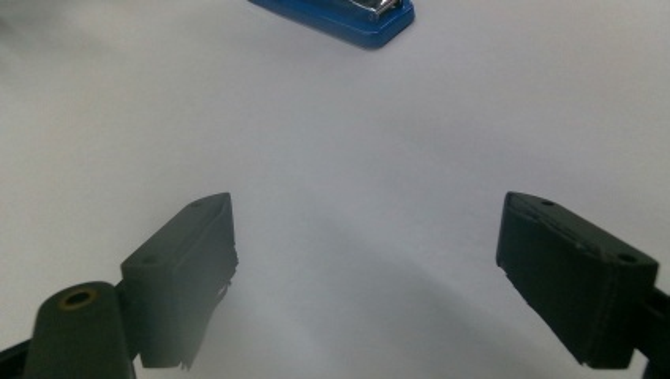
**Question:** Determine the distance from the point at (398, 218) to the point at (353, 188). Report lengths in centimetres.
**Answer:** About 2.6 centimetres.

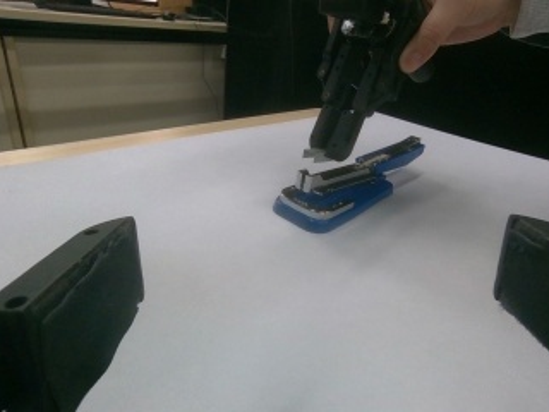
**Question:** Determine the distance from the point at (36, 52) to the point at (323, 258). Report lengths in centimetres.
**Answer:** About 149.9 centimetres.

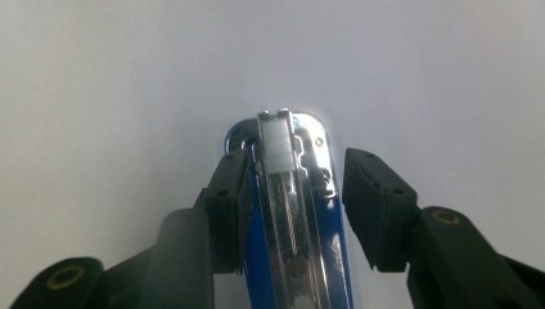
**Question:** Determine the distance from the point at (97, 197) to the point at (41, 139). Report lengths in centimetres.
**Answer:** About 5.0 centimetres.

